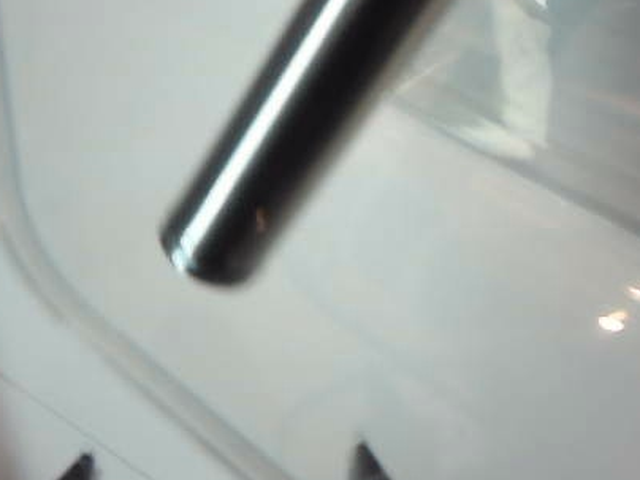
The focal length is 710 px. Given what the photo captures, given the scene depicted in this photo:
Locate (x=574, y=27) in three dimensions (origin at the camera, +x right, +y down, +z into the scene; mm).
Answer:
(54, -46, 154)

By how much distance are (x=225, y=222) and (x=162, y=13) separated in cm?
13.3

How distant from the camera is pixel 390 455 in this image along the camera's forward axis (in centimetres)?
25.7

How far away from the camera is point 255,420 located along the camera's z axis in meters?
0.298

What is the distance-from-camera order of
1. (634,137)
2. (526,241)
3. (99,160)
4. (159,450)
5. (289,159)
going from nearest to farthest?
(289,159) → (634,137) → (526,241) → (99,160) → (159,450)

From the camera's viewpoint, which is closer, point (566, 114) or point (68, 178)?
point (566, 114)

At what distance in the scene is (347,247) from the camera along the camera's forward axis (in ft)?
0.729

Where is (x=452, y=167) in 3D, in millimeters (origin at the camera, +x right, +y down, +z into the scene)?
(34, -19, 187)

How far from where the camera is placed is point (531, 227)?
18.3 centimetres

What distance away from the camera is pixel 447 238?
0.653ft

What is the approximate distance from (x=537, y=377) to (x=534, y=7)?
10.2 cm

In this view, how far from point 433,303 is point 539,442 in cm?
5.0

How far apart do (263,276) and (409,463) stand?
8.1 cm

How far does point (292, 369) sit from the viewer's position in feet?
0.877

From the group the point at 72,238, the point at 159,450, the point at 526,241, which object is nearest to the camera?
the point at 526,241

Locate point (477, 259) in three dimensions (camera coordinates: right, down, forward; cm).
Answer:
(4.3, 0.5, 19.6)

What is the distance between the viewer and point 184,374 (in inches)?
12.35

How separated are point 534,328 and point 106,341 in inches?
8.50

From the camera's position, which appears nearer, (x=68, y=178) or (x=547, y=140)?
(x=547, y=140)

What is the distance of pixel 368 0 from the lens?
0.321ft

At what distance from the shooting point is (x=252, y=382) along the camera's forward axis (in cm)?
28.6

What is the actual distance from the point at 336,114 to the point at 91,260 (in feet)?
0.777

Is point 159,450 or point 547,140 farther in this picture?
point 159,450
